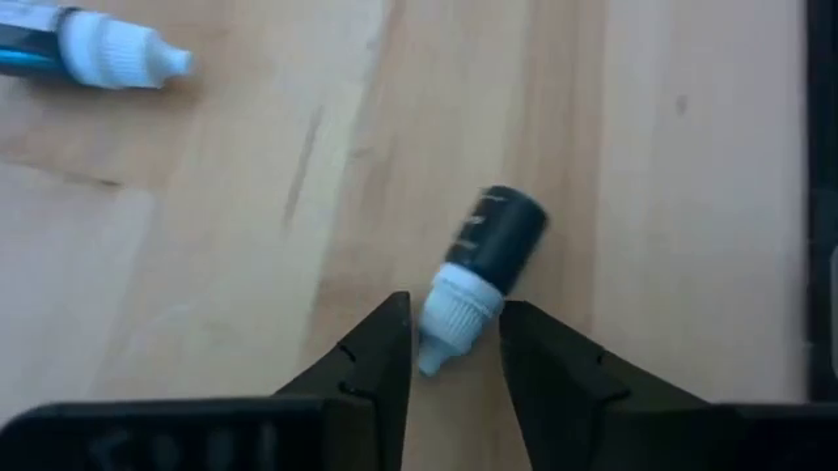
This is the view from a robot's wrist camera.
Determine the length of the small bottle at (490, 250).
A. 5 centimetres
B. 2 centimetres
A
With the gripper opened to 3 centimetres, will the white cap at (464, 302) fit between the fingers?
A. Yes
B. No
A
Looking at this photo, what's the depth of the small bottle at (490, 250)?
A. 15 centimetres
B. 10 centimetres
B
